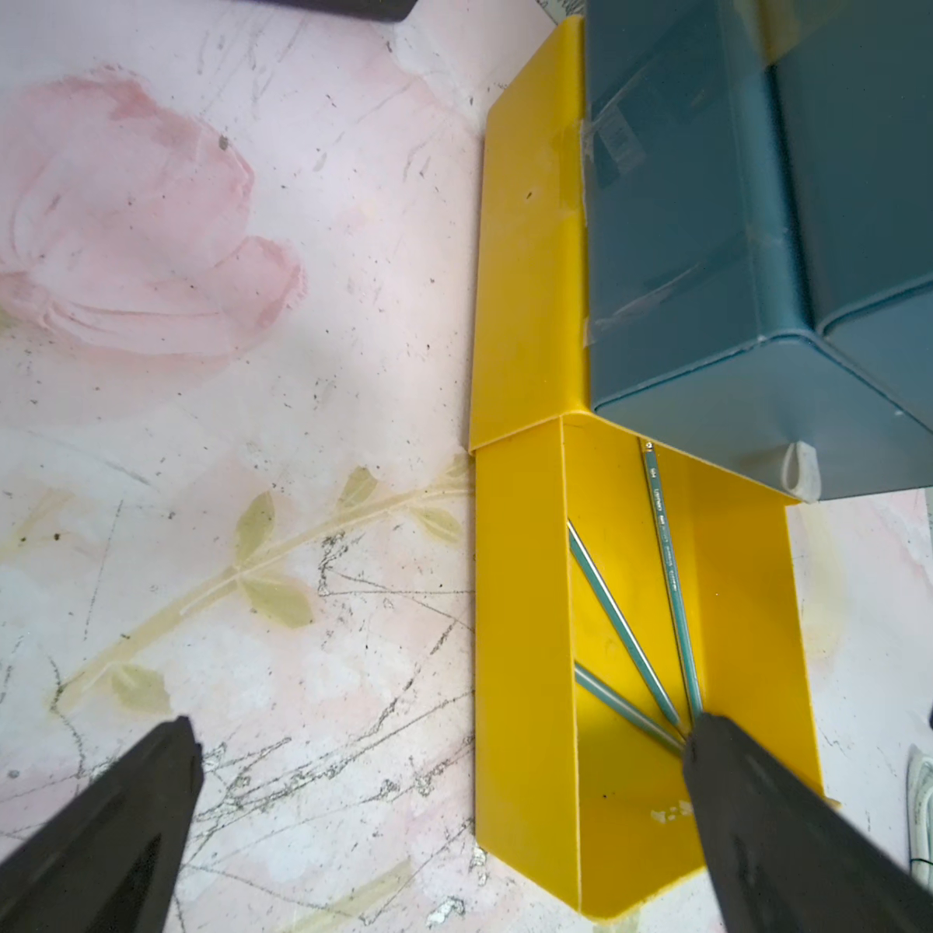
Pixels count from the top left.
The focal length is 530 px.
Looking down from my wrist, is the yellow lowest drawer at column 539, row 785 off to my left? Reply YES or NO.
NO.
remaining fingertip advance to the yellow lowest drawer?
~5.8cm.
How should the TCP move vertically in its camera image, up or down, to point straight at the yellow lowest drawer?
Down.
